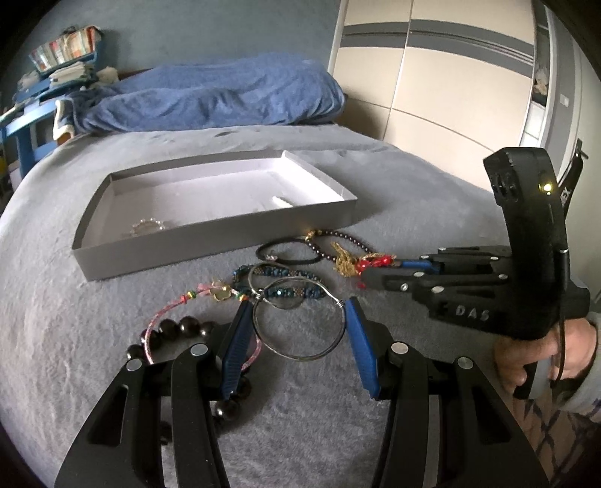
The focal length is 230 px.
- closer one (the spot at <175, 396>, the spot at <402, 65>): The spot at <175, 396>
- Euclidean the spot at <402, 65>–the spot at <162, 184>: 165 cm
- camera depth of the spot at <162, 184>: 29 cm
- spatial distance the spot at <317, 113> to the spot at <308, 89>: 13 cm
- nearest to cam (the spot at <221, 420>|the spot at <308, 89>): The spot at <221, 420>
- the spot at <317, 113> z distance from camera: 93 cm
